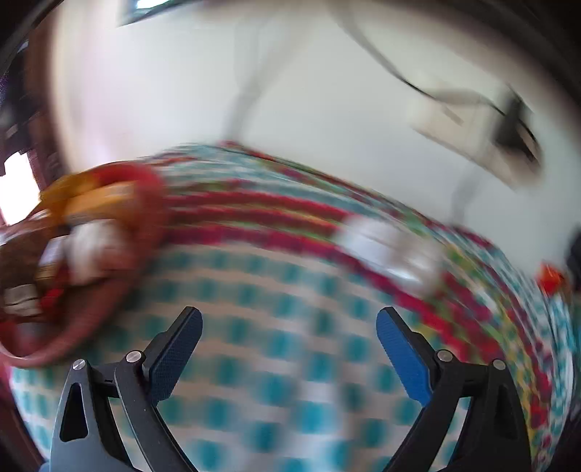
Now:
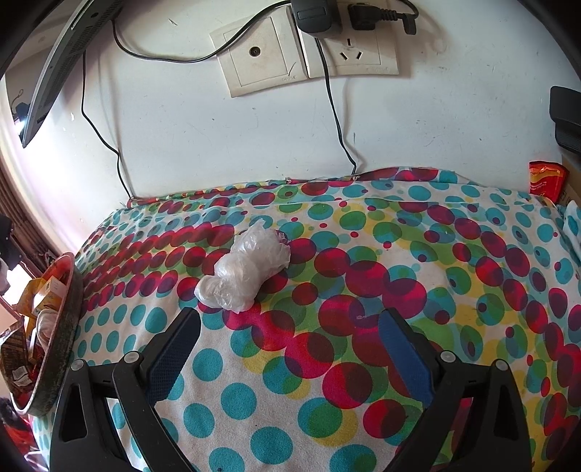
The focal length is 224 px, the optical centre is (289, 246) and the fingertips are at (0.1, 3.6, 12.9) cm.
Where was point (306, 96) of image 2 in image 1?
[461, 166]
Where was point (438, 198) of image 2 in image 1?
[493, 265]
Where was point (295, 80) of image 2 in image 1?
[464, 154]
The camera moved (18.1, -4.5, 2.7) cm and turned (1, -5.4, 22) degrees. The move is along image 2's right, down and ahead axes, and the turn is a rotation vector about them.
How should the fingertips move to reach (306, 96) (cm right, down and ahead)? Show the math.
Match in image 1: (461, 166)
Lens distortion: too large to triangulate
Estimated depth ~ 18.3 cm
Right of the camera ~ 1.6 cm
Down from the camera ~ -14.7 cm
From the fingertips = (right, down, depth) - fingertips = (1.6, -14.7, 18.3) - (0.1, 3.6, 12.9) = (1.5, -18.3, 5.4) cm
Between the fingers? no
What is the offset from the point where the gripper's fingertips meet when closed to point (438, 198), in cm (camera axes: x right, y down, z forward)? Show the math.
Match in image 1: (493, 265)
Lens distortion: too large to triangulate
Estimated depth ~ 18.4 cm
Right of the camera ~ 14.9 cm
Down from the camera ~ -4.8 cm
From the fingertips = (right, down, depth) - fingertips = (14.9, -4.8, 18.4) - (0.1, 3.6, 12.9) = (14.8, -8.4, 5.5) cm
Between the fingers? no
